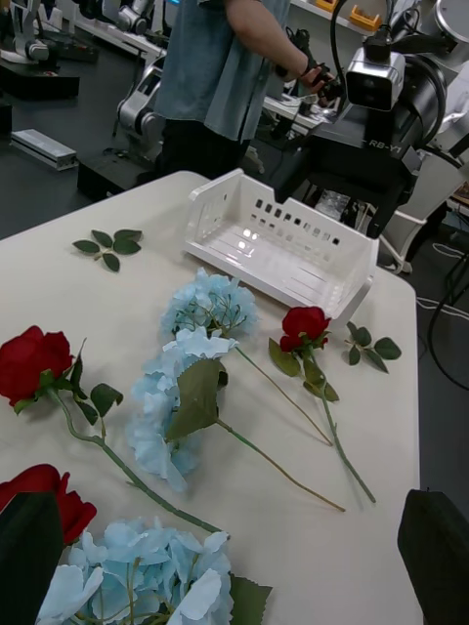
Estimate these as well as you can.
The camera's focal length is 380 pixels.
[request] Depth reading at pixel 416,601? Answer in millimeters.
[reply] 401
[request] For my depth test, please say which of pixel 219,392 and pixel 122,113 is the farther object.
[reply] pixel 122,113
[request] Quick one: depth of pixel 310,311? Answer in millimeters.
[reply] 607
